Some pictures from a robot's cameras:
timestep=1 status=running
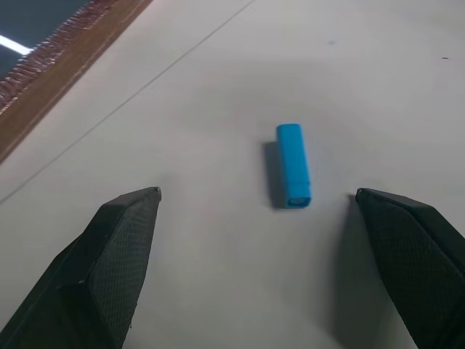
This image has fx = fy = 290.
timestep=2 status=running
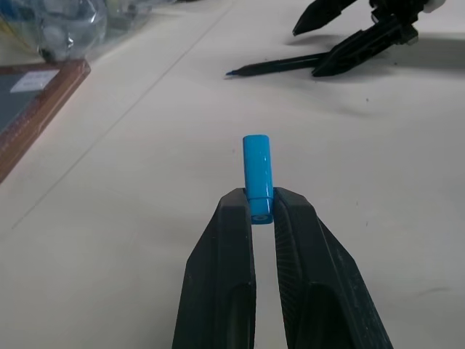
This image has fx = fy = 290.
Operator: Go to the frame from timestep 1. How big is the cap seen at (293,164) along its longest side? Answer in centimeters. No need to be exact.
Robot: 3 centimeters
